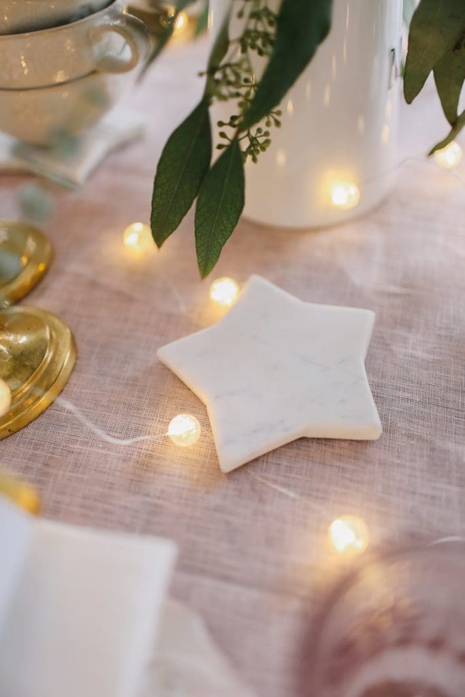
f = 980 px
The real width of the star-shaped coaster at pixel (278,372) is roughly 0.11 metres.
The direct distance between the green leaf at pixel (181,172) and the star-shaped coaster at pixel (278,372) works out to 0.11 metres.
